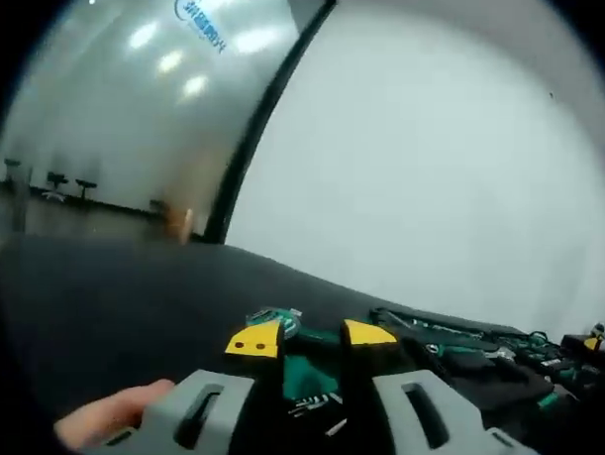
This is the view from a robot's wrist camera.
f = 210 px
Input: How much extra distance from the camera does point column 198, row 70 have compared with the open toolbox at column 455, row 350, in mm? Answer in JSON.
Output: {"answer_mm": 198}
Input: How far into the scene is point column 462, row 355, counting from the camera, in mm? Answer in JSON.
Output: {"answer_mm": 161}
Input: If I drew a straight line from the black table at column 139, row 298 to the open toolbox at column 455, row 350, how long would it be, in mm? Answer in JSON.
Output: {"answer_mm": 375}
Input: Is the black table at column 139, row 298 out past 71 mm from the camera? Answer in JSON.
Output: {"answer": true}
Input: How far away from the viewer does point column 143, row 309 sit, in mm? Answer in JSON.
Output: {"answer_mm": 149}
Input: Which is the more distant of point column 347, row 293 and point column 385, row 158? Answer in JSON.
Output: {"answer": "point column 385, row 158"}
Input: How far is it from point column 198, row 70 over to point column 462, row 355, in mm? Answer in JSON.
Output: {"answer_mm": 754}
